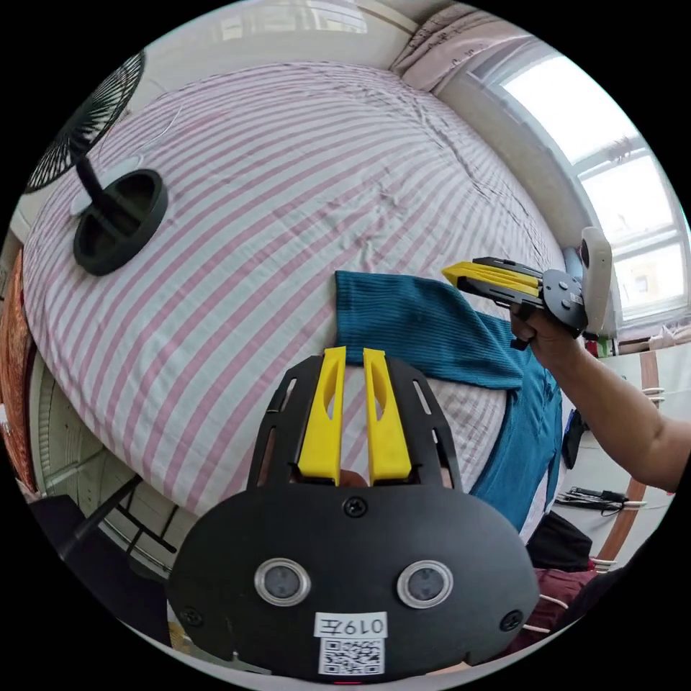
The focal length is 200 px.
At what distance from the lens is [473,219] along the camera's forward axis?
0.39 m

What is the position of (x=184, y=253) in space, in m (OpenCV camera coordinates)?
(-0.191, -0.111, 0.172)

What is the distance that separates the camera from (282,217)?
0.22 meters

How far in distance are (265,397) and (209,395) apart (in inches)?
2.37

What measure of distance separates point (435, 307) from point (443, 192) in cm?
31.8

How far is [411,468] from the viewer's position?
6.2 cm

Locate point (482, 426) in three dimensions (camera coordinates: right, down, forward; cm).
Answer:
(26.3, 15.2, 33.2)

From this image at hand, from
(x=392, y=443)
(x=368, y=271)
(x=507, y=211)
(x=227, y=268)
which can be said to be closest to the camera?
(x=392, y=443)

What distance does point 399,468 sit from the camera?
0.06 meters

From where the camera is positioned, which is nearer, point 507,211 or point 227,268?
point 227,268

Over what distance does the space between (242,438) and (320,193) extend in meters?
0.33

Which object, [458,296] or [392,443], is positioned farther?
[458,296]

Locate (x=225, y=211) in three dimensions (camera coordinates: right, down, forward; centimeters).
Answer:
(-15.4, -17.1, 19.0)

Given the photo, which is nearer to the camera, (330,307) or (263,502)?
(263,502)

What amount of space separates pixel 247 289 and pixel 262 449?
18.9cm

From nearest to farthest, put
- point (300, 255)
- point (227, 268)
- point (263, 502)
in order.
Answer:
point (263, 502) < point (227, 268) < point (300, 255)

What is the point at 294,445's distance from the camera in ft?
0.22

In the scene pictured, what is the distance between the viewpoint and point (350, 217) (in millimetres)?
259

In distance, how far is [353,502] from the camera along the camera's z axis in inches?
1.91

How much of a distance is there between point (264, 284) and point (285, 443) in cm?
19.3

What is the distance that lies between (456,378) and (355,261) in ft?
0.78

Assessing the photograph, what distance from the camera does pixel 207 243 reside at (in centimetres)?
18.3

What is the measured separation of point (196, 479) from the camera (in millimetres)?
157
